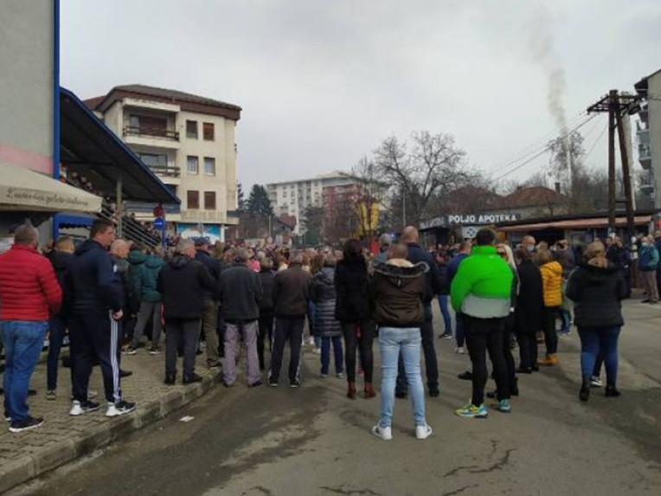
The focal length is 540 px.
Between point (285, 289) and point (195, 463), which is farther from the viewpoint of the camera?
point (285, 289)

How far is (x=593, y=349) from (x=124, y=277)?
6642 millimetres

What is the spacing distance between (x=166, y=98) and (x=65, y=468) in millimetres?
49373

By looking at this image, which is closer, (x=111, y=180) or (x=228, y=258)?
(x=228, y=258)

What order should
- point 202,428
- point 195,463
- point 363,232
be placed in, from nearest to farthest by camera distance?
point 195,463 < point 202,428 < point 363,232

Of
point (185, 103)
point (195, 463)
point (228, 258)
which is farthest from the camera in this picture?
point (185, 103)

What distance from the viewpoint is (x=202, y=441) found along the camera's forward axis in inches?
213

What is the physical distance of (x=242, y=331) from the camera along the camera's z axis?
7833 millimetres

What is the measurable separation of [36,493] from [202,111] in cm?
5077

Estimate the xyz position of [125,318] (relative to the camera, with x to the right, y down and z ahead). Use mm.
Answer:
(-3028, 1050, 7956)

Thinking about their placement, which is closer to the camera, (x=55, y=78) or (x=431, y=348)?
(x=431, y=348)

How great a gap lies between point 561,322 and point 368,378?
260 inches

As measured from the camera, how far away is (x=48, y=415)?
5.73 meters

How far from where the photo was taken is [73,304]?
5701mm

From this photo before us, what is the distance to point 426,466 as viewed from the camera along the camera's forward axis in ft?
14.9

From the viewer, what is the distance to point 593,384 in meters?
7.07

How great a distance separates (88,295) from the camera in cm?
568

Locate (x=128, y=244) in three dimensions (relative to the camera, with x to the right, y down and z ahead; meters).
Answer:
(-3.35, -0.06, 8.92)

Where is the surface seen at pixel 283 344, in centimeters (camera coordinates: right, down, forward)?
(-69, 140, 792)

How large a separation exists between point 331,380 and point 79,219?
9.34 m

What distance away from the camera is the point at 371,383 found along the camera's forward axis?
704 centimetres

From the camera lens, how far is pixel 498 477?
4297mm

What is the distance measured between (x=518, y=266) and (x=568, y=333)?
3878 mm
